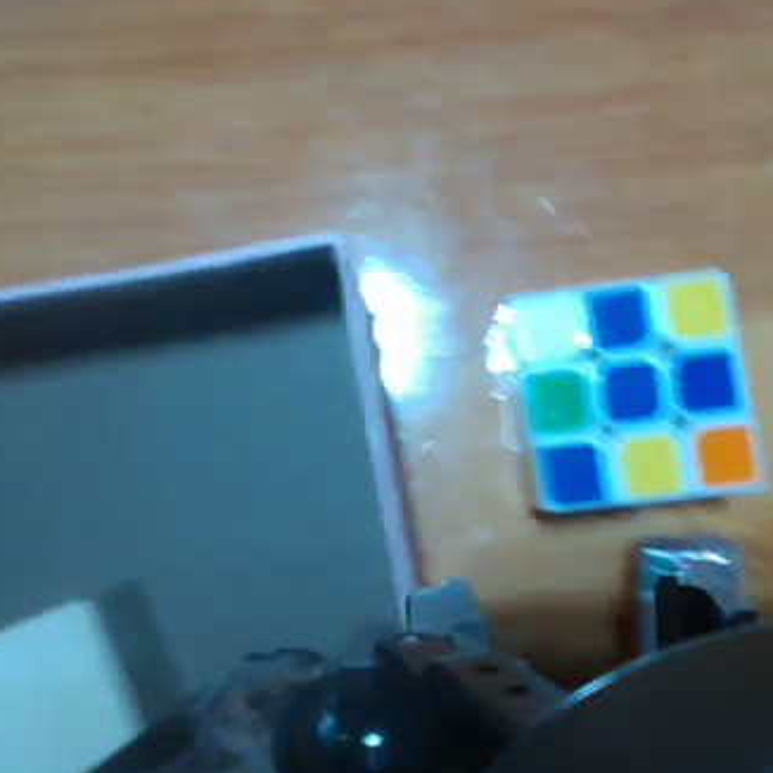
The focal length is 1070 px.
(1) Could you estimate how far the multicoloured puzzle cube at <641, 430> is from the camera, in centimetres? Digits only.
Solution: 26.6
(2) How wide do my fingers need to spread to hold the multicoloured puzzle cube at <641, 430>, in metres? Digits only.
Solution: 0.055
